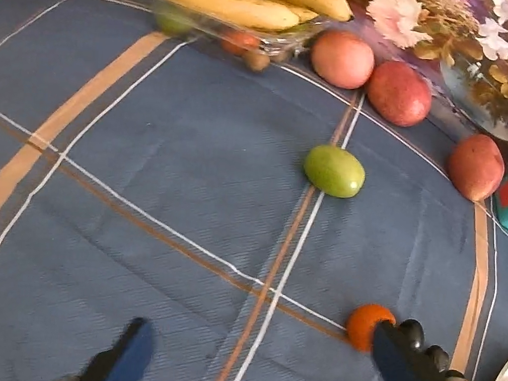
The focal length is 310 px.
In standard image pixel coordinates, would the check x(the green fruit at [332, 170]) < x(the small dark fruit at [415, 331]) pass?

yes

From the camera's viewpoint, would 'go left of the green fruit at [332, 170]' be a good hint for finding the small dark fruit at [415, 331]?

no

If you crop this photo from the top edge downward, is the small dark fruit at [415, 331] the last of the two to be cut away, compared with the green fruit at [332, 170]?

yes

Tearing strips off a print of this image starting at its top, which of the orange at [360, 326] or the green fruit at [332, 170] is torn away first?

the green fruit

